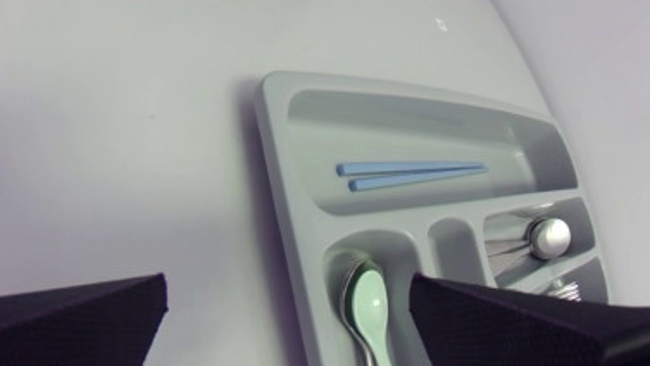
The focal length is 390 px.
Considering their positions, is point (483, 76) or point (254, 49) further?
point (483, 76)

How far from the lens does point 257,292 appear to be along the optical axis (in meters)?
0.186

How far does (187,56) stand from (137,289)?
17.2 cm

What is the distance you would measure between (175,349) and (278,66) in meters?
0.184

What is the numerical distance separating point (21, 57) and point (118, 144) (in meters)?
0.077

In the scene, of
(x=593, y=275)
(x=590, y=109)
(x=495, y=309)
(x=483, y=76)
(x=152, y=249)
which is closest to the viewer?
(x=495, y=309)

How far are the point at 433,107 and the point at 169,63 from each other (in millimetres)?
179

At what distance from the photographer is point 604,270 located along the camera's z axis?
0.339 meters

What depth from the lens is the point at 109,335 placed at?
0.218 feet

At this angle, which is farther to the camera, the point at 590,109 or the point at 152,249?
the point at 590,109

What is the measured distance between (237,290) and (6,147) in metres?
0.133

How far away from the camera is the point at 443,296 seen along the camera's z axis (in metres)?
0.085

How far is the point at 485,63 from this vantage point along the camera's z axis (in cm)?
47.0

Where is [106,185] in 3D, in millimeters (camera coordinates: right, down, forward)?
(-101, 1, 161)

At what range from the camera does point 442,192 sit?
0.974ft

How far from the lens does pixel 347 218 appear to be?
0.616 feet

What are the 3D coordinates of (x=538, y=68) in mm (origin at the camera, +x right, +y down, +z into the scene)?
(376, -197, 591)

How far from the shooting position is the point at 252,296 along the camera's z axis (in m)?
0.184

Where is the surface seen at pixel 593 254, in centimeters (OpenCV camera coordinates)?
(28.0, 7.3, 33.2)

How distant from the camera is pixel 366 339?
19.6cm

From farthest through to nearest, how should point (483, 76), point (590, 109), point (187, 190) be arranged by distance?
1. point (590, 109)
2. point (483, 76)
3. point (187, 190)

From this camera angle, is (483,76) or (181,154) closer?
(181,154)

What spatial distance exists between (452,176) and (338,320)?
0.546 feet
